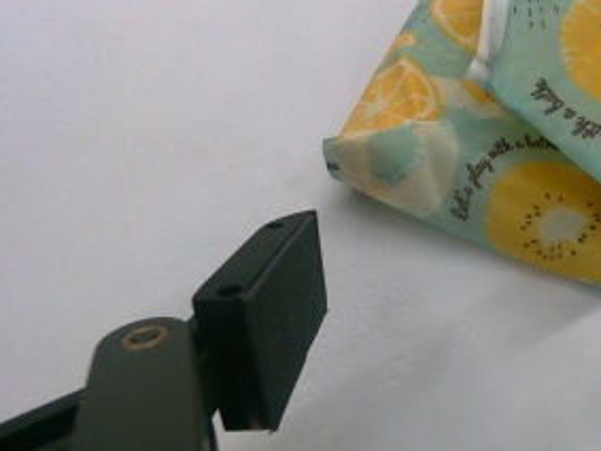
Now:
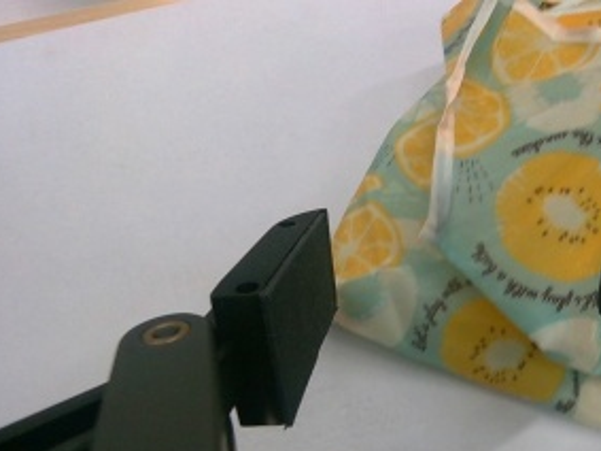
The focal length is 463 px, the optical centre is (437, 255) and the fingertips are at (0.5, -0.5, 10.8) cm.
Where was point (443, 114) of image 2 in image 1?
out of view
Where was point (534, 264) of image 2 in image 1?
out of view
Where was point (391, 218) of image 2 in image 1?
[427, 75]
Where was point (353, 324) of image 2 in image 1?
[382, 188]
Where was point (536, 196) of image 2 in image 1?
out of view
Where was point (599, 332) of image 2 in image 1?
out of view
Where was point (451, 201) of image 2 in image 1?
[506, 26]
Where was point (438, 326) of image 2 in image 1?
[483, 190]
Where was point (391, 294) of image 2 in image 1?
[428, 151]
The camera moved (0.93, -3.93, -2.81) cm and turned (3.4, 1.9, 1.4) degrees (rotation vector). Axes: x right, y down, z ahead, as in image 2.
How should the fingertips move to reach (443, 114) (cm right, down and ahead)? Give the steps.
In image 1: out of view, so can't triangulate
Depth by eye ≈ 17.7 cm
Right of the camera = (x - centre x) × depth / focal length = (443 - 437) × 17.7 / 463 = 0.2 cm
Down from the camera = (y - centre y) × depth / focal length = (114 - 255) × 17.7 / 463 = -5.4 cm
From the fingertips = (right, down, depth) - fingertips = (0.2, -5.4, 17.7) - (0.5, -0.5, 10.8) = (-0.3, -4.9, 6.9) cm
Between the fingers? no
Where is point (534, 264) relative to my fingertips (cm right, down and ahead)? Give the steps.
In image 1: out of view, so can't triangulate
Depth by eye ≈ 15.8 cm
Right of the camera = (x - centre x) × depth / focal length = (534 - 437) × 15.8 / 463 = 3.3 cm
Down from the camera = (y - centre y) × depth / focal length = (264 - 255) × 15.8 / 463 = 0.3 cm
From the fingertips = (right, down, depth) - fingertips = (3.3, 0.3, 15.8) - (0.5, -0.5, 10.8) = (2.8, 0.8, 5.0) cm
Between the fingers? no
